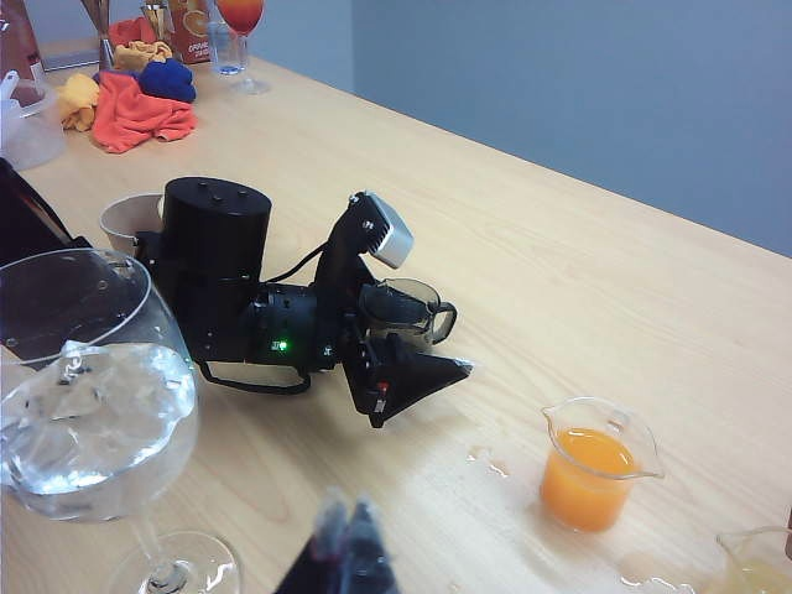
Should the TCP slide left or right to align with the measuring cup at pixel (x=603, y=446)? right
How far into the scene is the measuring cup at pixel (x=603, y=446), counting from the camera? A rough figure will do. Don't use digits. thirty-four centimetres
